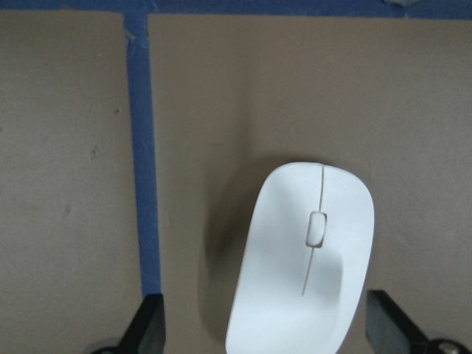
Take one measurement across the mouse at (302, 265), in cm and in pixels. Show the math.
Physical size ≈ 5.8 cm
Opposite edges: (244, 252), (364, 279)
Size in the image = sqrt((364 - 244)^2 + (279 - 252)^2) = 123 px
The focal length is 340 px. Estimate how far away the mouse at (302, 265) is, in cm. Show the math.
Depth = focal length * physical size / size in the image = 340 * 5.8 / 123 = 16.0 cm
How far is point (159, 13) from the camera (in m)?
0.14
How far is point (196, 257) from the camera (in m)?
0.17
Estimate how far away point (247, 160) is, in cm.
16.1
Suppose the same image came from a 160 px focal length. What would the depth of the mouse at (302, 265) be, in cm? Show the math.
Depth = focal length * physical size / size in the image = 160 * 5.8 / 123 = 7.5 cm
